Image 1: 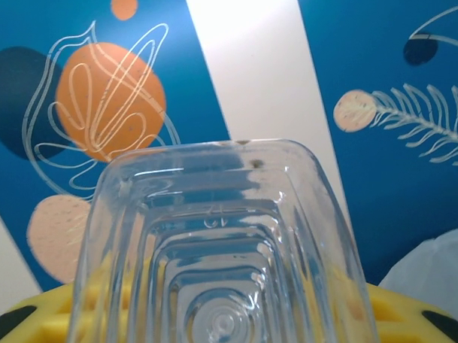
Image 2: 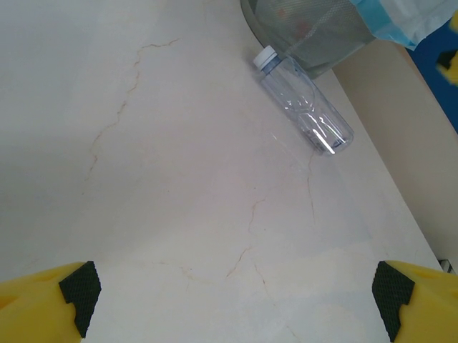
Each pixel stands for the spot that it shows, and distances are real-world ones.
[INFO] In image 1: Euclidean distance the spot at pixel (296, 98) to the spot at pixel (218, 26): 129 mm
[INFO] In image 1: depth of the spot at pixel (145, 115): 397 mm
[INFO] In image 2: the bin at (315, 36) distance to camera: 426 mm
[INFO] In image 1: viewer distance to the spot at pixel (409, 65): 342 mm
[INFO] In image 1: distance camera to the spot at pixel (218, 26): 354 mm
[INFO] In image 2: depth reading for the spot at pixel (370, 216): 454 mm
